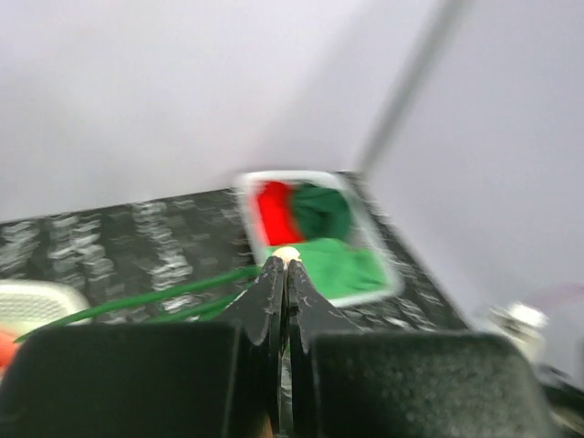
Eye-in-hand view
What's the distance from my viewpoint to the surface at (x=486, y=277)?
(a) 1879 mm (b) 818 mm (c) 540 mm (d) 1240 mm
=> b
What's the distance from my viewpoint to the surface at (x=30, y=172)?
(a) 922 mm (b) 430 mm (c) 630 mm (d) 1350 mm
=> c
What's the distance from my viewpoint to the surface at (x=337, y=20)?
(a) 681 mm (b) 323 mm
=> a
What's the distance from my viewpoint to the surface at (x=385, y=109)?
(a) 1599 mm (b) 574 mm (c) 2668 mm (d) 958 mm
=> d
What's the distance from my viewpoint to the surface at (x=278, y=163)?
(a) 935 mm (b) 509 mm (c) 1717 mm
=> a
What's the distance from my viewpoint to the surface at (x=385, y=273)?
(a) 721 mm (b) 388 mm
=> a
